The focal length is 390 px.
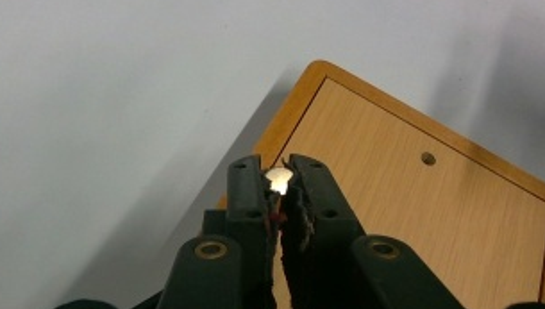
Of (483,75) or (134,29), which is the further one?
(483,75)

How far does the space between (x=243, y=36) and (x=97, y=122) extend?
0.265 ft

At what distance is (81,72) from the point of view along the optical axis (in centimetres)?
14.9

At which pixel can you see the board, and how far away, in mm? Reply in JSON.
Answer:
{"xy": [413, 231], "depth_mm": 143}

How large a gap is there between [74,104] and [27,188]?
1.44 inches

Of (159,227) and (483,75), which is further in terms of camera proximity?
(483,75)

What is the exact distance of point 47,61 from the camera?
14.6 cm

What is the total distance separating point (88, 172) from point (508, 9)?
0.28m

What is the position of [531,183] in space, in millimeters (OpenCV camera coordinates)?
(108, 12, 171)

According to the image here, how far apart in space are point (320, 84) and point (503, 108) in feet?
0.42

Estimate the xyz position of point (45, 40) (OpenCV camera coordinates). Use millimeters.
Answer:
(-91, -46, 150)

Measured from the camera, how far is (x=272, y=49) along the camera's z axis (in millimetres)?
189

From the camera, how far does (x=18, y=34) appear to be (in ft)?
0.48

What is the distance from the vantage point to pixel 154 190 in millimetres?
139

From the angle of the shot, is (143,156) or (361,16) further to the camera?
(361,16)

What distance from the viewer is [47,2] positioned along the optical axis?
0.16 metres

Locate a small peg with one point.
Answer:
(279, 177)

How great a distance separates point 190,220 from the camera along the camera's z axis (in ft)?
0.45

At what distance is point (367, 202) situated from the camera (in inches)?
5.58
